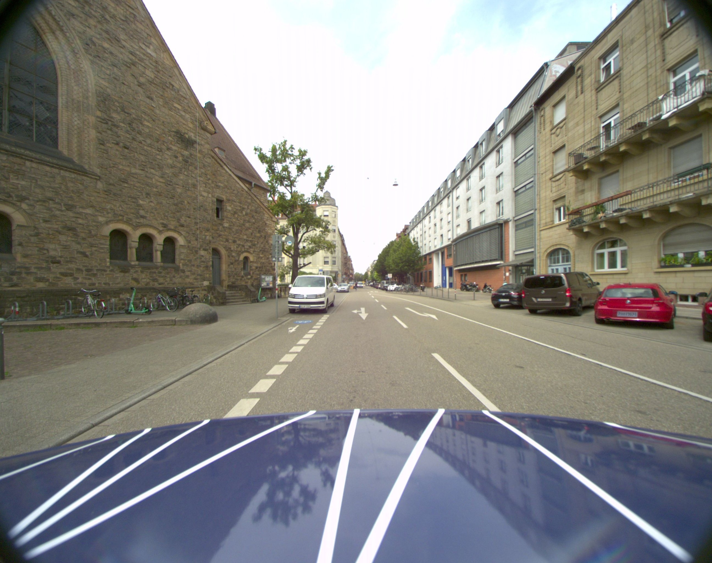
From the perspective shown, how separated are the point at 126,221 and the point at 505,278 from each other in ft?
94.0

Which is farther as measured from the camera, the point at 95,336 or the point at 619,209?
the point at 619,209

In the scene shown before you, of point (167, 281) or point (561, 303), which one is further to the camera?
point (167, 281)

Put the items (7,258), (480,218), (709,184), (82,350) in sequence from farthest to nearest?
(480,218) → (709,184) → (7,258) → (82,350)

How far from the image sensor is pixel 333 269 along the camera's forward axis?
5576 cm

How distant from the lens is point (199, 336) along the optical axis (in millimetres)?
7752

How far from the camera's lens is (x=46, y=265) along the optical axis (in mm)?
9289

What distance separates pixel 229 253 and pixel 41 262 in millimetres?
8761

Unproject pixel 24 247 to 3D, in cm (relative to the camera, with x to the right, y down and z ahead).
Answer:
(-1178, -130, 883)

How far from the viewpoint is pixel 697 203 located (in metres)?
9.92

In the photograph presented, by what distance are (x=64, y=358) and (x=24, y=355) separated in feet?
2.61

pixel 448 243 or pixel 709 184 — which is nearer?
pixel 709 184

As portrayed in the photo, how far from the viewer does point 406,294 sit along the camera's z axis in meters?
33.3

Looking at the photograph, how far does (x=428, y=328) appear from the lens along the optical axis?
8980 mm

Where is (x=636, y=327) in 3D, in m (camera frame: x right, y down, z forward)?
(9.71, 1.50, 8.69)

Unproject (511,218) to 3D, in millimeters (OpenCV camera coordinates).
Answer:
(14720, -6266, 23934)

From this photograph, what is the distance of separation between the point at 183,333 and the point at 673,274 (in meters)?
20.2

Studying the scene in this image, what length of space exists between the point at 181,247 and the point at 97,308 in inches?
200

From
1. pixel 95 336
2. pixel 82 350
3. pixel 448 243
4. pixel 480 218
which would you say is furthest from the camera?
pixel 448 243

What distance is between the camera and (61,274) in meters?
9.65

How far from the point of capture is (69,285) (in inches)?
387

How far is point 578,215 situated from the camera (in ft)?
51.4

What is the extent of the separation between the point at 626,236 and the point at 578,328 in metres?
8.57
